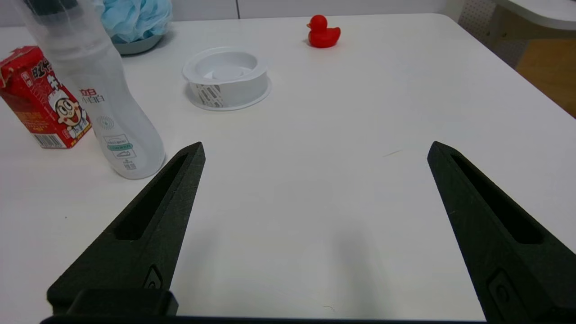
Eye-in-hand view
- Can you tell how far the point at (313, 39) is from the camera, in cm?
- Approx. 48.4 centimetres.
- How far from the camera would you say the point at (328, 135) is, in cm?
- Approx. 32.4 centimetres.
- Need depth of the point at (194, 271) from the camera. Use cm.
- Approx. 21.3 centimetres.
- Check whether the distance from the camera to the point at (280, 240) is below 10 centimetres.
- Nope.
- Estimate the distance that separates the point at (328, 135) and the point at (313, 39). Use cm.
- Approx. 23.7 centimetres.
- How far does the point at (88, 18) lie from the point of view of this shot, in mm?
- Approx. 191 millimetres.
